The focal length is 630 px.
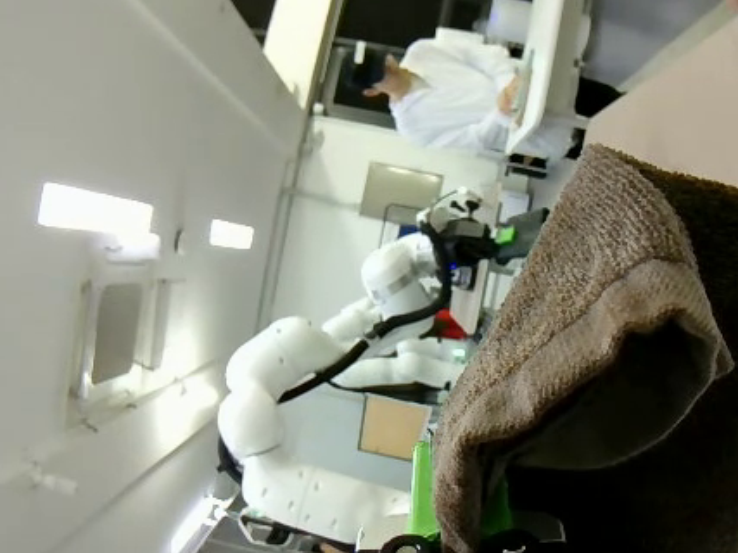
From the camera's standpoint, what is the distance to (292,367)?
3.635 ft

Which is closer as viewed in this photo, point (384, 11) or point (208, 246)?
point (208, 246)

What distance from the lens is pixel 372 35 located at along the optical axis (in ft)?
20.746

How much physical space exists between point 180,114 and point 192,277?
117.9 cm

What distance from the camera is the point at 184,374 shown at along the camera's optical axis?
4267 mm

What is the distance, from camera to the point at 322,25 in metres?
6.001

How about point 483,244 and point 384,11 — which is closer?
point 483,244

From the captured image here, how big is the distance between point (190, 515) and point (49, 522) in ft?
6.791

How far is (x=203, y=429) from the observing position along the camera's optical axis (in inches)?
184.75

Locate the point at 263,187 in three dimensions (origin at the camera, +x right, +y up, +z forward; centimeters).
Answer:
(-92.8, 77.5, 545.1)

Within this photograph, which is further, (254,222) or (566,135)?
(254,222)

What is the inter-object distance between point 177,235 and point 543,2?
2638 mm

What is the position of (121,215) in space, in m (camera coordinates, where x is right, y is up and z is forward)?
(-1.270, 0.314, 3.068)

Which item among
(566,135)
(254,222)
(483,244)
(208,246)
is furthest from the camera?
(254,222)

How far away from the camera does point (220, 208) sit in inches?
177.83

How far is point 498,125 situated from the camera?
2378 mm

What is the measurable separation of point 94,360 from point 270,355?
225.4 centimetres

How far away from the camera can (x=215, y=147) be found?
420.6 centimetres

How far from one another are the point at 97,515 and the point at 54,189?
180.5 cm

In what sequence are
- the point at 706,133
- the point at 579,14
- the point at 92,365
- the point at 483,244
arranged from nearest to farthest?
1. the point at 706,133
2. the point at 483,244
3. the point at 579,14
4. the point at 92,365

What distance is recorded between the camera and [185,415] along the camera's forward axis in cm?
438.8

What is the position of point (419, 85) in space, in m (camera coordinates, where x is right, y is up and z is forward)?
(0.187, 0.750, 2.402)

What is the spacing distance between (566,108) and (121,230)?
225.6 centimetres
